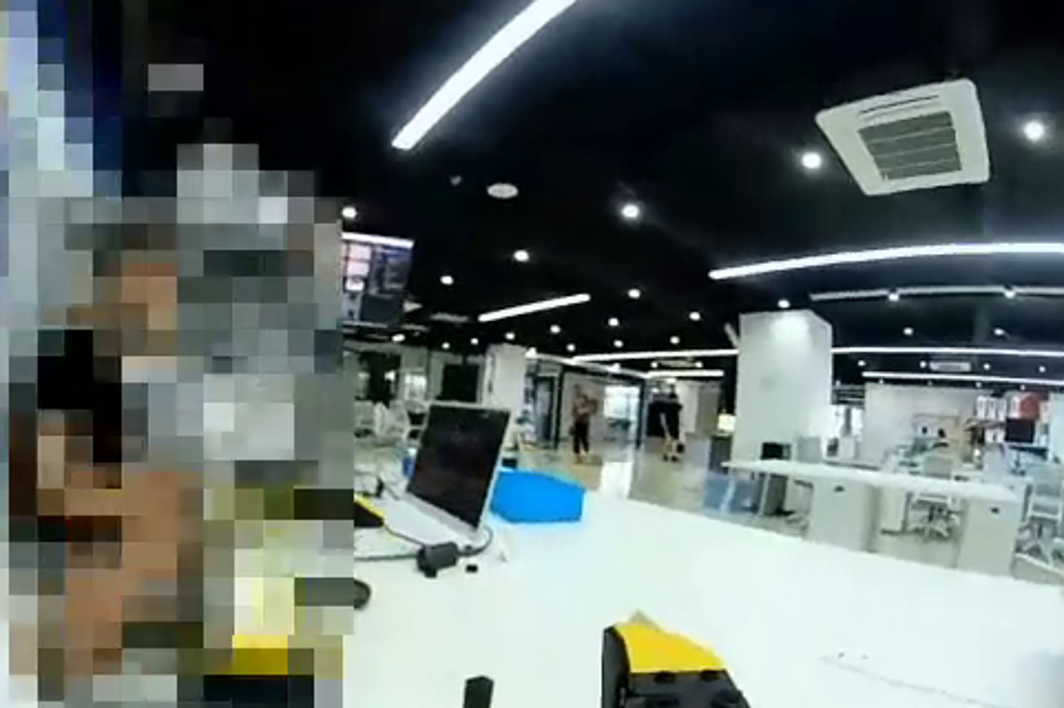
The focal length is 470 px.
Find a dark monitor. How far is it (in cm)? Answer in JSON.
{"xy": [463, 434], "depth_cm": 94.3}
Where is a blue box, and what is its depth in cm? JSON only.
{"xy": [527, 494], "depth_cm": 111.9}
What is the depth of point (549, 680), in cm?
41.1
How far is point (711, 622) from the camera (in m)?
0.563
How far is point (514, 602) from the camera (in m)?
0.620
